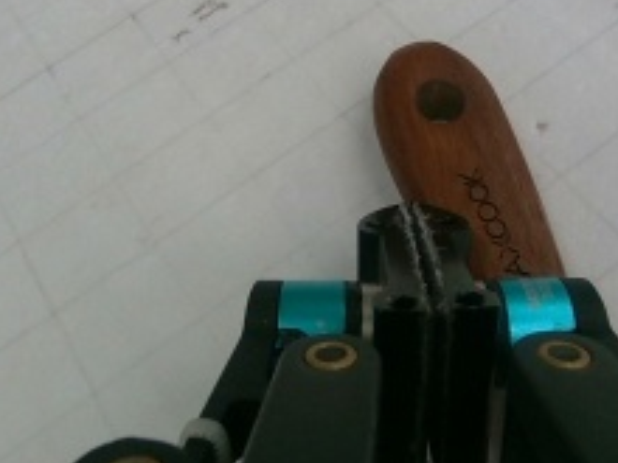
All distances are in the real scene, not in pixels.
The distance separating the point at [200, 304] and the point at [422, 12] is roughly 8 cm.
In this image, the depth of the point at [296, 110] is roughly 13 cm.
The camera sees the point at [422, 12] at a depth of 14 cm.
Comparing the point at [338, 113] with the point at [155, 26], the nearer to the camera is the point at [338, 113].
